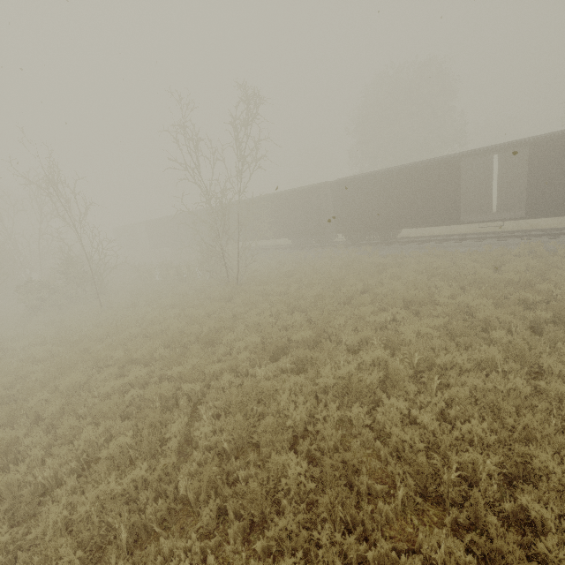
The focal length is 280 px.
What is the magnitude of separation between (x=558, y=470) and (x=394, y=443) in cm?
195

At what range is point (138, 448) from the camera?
5.64 metres

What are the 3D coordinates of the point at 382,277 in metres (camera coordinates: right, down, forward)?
(4.82, -0.23, 13.58)

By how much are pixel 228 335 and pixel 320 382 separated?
13.2 feet

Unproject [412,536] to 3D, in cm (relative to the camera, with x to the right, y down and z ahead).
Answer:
(170, 331, 368)

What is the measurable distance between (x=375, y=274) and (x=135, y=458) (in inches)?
468

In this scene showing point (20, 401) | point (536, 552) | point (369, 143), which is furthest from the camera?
point (369, 143)

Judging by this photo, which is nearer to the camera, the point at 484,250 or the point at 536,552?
the point at 536,552

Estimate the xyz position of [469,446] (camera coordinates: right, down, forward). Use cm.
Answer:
(284, 249, 430)

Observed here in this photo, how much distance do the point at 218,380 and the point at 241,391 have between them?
143cm

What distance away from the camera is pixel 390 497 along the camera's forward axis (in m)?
4.19

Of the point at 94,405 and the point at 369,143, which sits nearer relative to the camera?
the point at 94,405

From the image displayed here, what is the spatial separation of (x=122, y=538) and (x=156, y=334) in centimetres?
822

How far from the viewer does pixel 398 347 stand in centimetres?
724

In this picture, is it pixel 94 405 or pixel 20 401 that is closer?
pixel 94 405

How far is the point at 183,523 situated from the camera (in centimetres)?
431

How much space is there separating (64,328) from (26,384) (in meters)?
5.80

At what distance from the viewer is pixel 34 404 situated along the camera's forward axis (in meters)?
7.73

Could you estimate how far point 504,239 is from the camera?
50.5 ft

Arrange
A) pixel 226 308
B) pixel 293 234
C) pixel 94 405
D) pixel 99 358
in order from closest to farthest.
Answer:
pixel 94 405
pixel 99 358
pixel 226 308
pixel 293 234

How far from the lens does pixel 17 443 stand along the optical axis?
19.8 feet

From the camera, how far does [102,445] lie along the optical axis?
603 cm
